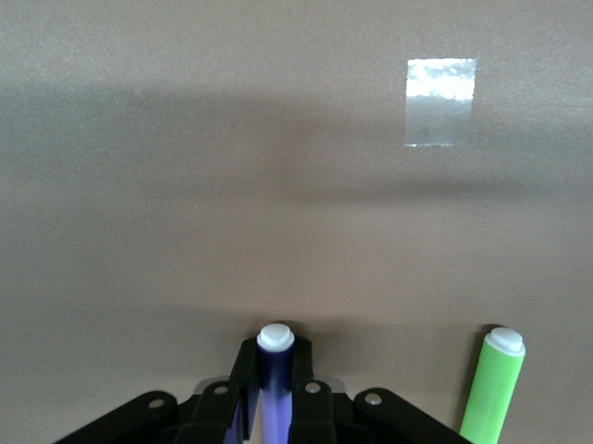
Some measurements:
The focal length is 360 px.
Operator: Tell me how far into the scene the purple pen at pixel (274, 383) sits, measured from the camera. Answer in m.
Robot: About 0.148 m.
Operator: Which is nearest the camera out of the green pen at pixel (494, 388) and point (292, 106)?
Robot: Point (292, 106).
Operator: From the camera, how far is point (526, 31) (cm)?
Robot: About 12.2 cm.
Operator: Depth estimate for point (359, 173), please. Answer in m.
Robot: About 0.136 m.
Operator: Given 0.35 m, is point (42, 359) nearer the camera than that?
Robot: Yes.
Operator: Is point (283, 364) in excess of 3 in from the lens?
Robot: Yes.
